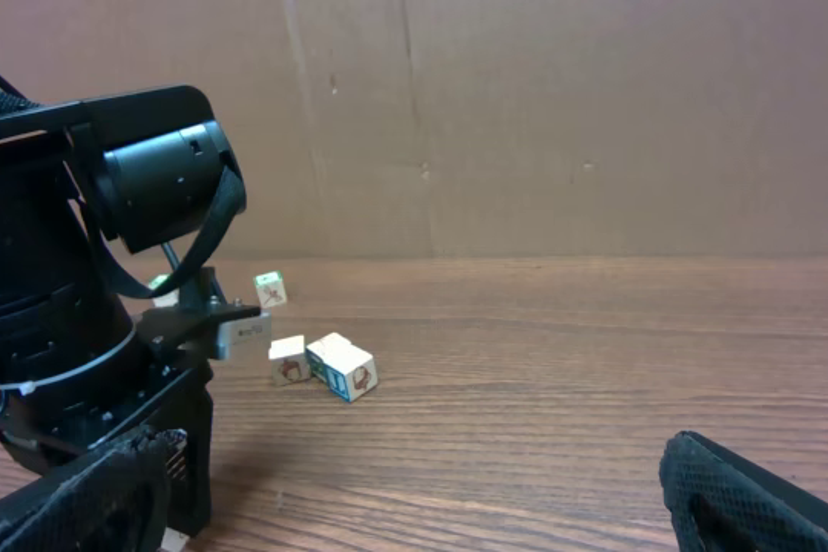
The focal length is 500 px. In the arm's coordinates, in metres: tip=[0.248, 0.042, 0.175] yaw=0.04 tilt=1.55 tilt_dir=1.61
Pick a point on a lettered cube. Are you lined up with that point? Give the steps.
Lettered cube: pixel (350, 365)
Spot straight below the gripper: below the picture
Offset right in the picture: about -0.079 m
Offset up in the picture: about 0.259 m
Picture right, in the arm's axes = (cos(yaw), sin(yaw)) = (cos(0.04), sin(0.04)) = (0.999, 0.040)
Picture up, in the arm's axes = (-sin(yaw), cos(yaw)) = (-0.040, 0.999)
Move = offset right * picture right + offset up * picture up = -0.079 * (0.999, 0.040) + 0.259 * (-0.040, 0.999) = (-0.089, 0.256) m
New position = tip + move = (0.248, 0.042) + (-0.089, 0.256) = (0.159, 0.298) m
Length of the move = sqrt((-0.089)^2 + 0.256^2) = 0.271 m
Lined up (within 0.02 m)? 0.271 >= 0.02, so no
